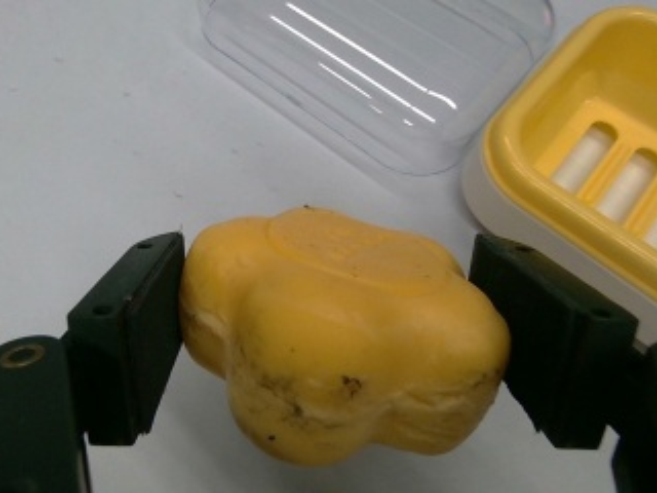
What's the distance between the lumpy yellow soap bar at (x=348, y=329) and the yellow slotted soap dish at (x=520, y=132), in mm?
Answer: approx 103 millimeters
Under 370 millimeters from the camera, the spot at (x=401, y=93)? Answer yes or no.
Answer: Yes
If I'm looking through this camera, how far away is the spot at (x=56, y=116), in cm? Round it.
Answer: The depth is 17 centimeters.
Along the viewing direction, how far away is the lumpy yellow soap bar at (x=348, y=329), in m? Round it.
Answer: That's 0.07 meters.
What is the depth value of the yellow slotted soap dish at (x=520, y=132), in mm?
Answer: I'd estimate 141 millimeters.
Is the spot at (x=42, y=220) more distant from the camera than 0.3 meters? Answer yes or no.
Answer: No
